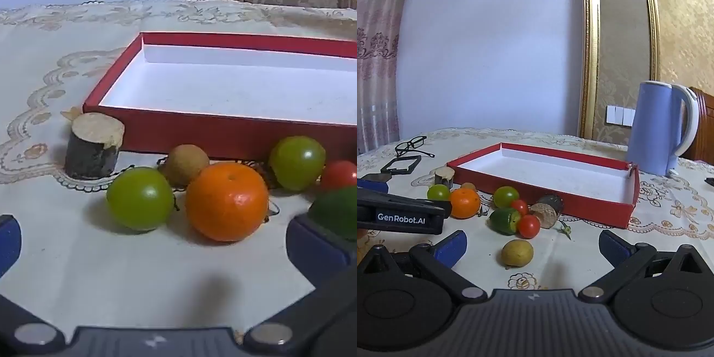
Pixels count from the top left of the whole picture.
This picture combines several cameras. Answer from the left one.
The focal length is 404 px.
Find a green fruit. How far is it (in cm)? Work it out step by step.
Position in the image: (140, 199)
Edges: (123, 170), (156, 228)
Size in pixels = √((156 - 123)² + (228 - 170)²) = 67 px
Real size ≈ 3.5 cm
Distance from the camera = focal length · real size / size in pixels = 404 · 3.5 / 67 = 21.1 cm
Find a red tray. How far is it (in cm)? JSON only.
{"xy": [274, 90], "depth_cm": 36.8}
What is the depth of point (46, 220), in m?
0.22
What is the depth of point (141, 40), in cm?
43.2
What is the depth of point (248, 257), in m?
0.19
